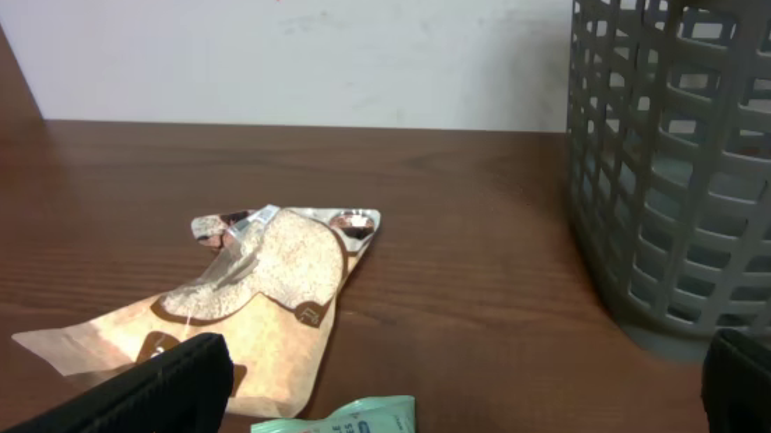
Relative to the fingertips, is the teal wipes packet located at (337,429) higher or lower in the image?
The teal wipes packet located at (337,429) is lower in the image.
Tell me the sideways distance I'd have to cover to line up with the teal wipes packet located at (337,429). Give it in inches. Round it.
My estimate is 2 inches left.
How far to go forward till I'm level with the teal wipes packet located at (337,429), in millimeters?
79 millimeters or so.
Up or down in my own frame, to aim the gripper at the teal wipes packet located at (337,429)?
You'd move down.
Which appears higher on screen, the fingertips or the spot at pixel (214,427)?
In the shot, the fingertips appear higher than the spot at pixel (214,427).
